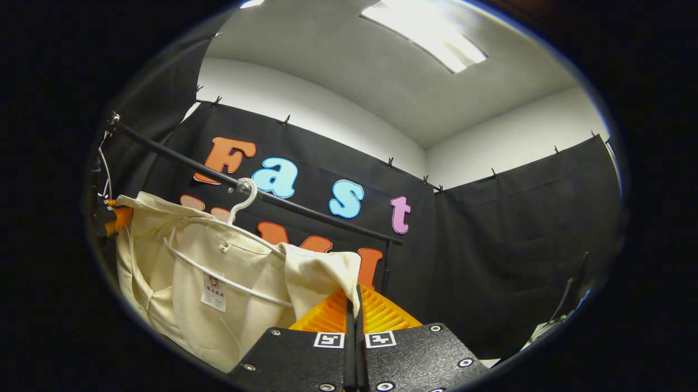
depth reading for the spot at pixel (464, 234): 110.3 cm
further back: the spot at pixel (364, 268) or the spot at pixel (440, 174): the spot at pixel (440, 174)
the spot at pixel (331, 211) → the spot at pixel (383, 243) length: 41.0 cm
